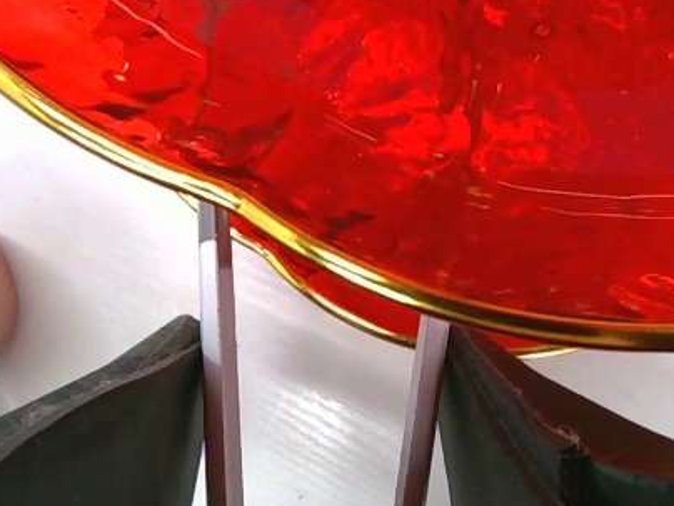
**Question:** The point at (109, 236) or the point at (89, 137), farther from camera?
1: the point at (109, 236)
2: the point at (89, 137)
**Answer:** 1

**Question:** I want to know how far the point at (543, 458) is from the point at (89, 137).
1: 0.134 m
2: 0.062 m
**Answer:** 2

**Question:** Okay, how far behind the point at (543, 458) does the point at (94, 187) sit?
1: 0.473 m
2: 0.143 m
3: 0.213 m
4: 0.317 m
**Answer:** 2

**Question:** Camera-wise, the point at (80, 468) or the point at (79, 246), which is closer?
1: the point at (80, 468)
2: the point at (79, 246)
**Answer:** 1

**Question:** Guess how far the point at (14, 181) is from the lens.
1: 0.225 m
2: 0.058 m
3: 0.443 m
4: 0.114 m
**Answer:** 1

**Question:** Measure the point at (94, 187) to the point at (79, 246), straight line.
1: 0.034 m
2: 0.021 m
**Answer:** 2

